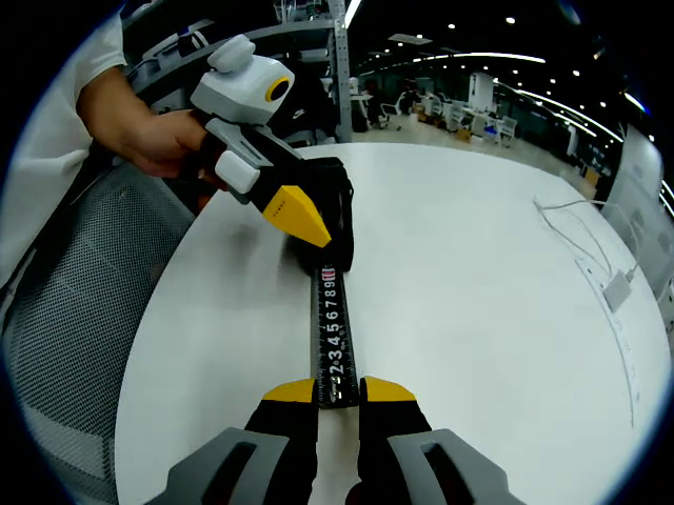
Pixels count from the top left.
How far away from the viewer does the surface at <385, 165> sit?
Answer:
35.3 cm
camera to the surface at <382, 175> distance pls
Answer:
32.4 cm
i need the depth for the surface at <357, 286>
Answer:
18.4 cm
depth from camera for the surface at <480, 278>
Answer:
18.6 cm
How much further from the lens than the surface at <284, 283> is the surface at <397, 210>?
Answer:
6.9 cm
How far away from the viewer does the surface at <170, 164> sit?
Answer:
15.4 cm
